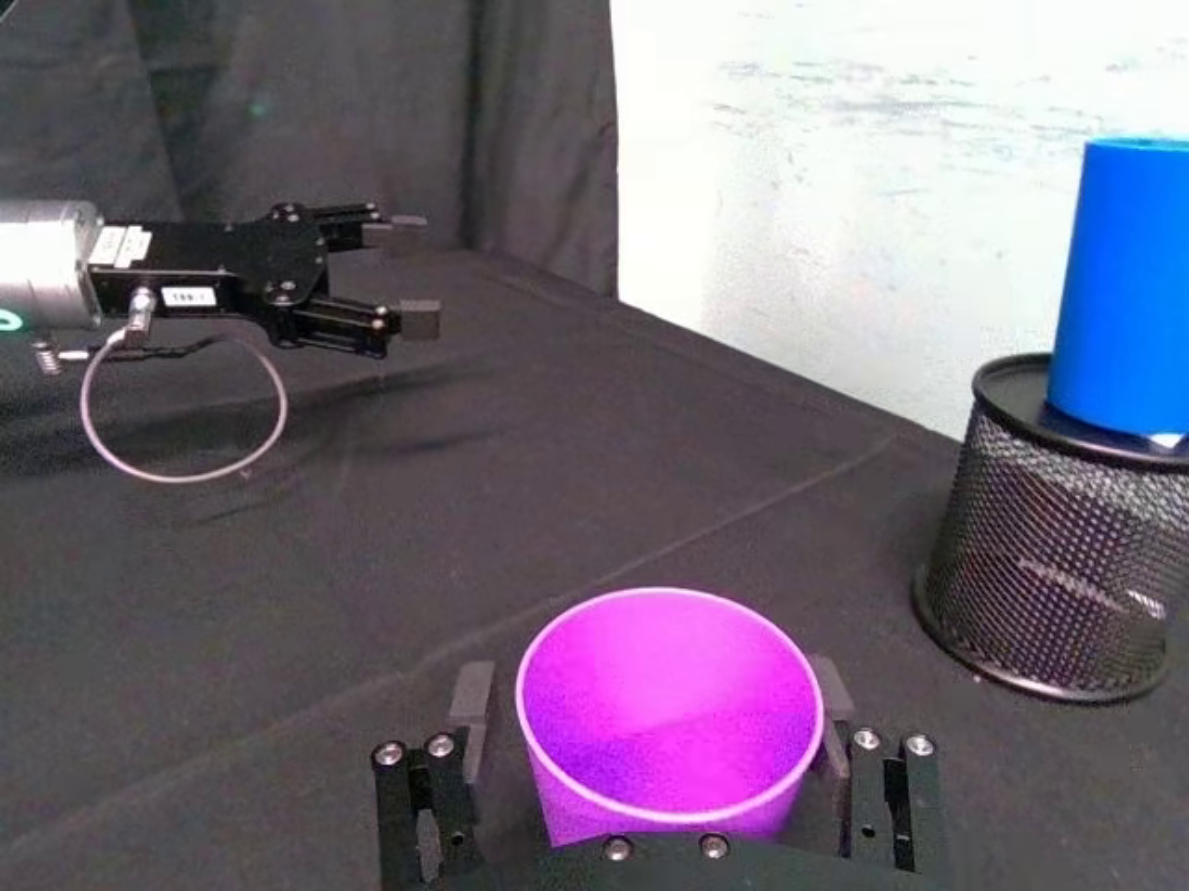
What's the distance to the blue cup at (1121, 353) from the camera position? About 21.7 cm
